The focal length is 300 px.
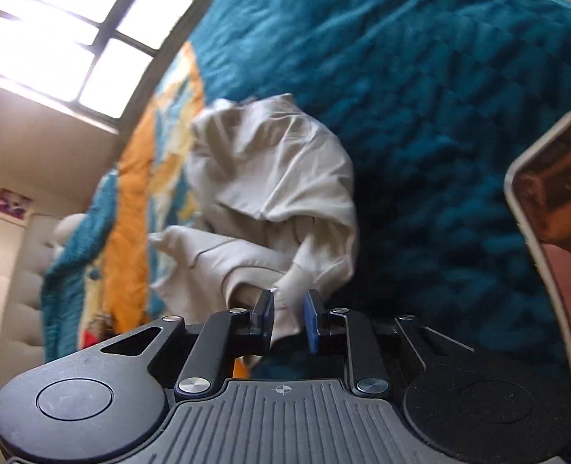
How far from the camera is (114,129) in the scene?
200.4 cm

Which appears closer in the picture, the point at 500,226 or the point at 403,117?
the point at 500,226

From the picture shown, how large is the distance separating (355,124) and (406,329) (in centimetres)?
22.4

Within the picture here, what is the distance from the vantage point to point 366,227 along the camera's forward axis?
0.22 metres

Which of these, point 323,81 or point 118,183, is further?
point 118,183

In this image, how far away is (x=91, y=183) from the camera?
2182 millimetres

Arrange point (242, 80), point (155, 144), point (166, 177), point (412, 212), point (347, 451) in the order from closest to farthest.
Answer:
point (347, 451), point (412, 212), point (242, 80), point (166, 177), point (155, 144)

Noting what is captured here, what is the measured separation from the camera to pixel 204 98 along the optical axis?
2.281ft

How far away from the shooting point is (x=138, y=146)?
1257mm

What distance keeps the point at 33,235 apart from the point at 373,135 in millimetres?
2253

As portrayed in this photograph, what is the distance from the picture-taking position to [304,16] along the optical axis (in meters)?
0.39

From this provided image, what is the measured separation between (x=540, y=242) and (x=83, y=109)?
2.58 meters

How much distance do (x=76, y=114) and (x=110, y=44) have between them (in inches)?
23.43

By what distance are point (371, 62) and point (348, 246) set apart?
20.6 centimetres

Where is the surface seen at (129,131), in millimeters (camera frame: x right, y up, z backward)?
(-1208, 771, -2013)

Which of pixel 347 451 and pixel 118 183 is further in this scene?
pixel 118 183

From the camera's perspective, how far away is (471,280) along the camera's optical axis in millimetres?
143

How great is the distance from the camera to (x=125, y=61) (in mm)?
1732

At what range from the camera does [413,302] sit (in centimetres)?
16.7

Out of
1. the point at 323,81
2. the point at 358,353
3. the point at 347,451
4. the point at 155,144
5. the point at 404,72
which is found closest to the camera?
the point at 347,451

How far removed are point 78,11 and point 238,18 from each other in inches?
64.74

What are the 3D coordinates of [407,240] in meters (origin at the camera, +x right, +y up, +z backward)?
(0.081, -0.006, -0.190)

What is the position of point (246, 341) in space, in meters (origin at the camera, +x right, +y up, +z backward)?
(-0.012, -0.033, -0.086)
